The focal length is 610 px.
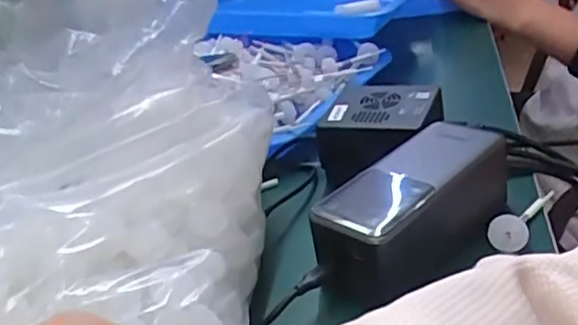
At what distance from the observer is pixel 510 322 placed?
206mm

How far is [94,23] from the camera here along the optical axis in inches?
22.91

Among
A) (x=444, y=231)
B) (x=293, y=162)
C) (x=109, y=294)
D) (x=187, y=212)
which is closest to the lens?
(x=109, y=294)

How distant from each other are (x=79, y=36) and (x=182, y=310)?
0.730 feet

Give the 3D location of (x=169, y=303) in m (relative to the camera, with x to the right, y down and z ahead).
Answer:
(-0.053, 0.063, 0.271)

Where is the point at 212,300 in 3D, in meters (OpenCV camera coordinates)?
(-0.036, 0.064, 0.284)

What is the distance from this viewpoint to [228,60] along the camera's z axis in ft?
1.595

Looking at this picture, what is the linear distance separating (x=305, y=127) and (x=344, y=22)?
186mm

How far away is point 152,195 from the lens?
1.011 feet

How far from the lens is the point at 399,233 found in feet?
1.006

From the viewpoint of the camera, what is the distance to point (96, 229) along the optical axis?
28.0cm

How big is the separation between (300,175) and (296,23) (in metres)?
0.209

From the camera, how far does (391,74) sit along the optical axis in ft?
2.014

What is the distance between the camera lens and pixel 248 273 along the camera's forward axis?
332 millimetres

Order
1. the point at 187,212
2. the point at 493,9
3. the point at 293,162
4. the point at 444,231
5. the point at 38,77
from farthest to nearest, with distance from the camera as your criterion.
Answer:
the point at 493,9, the point at 293,162, the point at 38,77, the point at 444,231, the point at 187,212

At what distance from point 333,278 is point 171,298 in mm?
97

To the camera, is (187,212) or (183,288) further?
(187,212)

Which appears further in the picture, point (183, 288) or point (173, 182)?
point (173, 182)

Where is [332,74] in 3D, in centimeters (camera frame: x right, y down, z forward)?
(4.0, -8.2, 56.7)

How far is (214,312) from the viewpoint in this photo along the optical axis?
27.9cm

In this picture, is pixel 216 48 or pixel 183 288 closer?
pixel 183 288

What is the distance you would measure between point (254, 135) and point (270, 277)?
9.4 cm

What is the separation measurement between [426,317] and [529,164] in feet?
0.814
